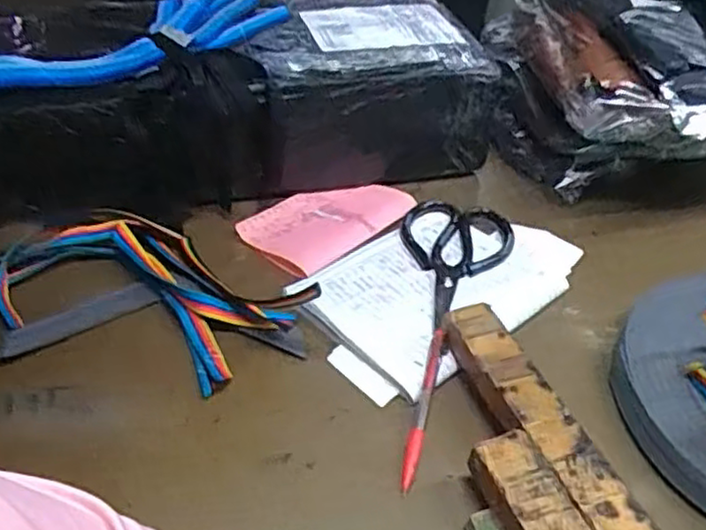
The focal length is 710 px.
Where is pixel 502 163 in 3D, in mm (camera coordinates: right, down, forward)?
(159, -108, 770)

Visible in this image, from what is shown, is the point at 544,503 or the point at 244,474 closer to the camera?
the point at 544,503

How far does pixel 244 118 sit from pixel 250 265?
13.6 centimetres

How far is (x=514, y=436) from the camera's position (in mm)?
457

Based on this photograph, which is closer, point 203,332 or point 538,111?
point 203,332

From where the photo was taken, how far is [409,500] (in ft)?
1.52

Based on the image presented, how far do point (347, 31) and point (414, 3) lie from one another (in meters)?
0.11

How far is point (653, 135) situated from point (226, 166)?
389 mm

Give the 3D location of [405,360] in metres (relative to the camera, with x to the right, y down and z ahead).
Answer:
(0.040, 0.073, 0.540)

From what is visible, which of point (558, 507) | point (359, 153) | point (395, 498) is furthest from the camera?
point (359, 153)

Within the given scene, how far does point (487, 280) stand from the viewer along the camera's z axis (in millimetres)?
619

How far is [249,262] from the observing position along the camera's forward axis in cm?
66.3

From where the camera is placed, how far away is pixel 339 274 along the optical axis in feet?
1.97

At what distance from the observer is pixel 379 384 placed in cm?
53.5

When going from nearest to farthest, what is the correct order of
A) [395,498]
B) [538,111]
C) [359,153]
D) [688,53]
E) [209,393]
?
[395,498], [209,393], [688,53], [359,153], [538,111]

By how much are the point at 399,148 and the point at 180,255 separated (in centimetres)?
24.3

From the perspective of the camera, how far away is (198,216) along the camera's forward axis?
2.255 ft

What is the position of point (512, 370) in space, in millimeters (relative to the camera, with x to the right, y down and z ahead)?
(112, 74, 501)

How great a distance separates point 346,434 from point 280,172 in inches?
11.71

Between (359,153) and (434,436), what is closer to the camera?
(434,436)

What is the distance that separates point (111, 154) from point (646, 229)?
52.6cm

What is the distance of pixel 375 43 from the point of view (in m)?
0.70

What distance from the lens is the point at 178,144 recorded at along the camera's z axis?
65.1 centimetres
